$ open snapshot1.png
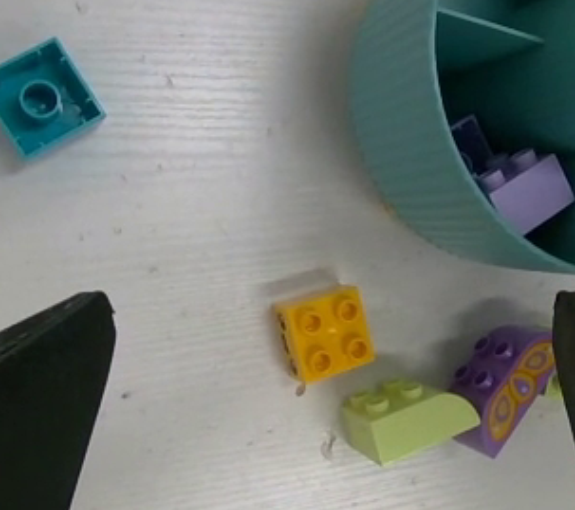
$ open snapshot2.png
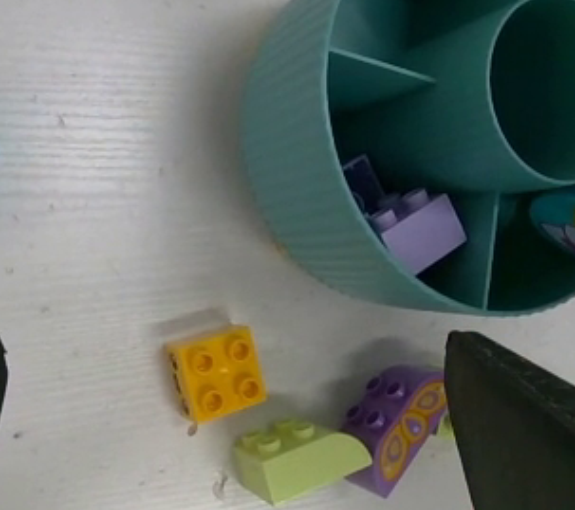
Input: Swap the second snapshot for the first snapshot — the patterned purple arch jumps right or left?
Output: right
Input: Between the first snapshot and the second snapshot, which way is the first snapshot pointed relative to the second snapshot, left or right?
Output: left
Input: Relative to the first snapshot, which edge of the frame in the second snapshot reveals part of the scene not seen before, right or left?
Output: right
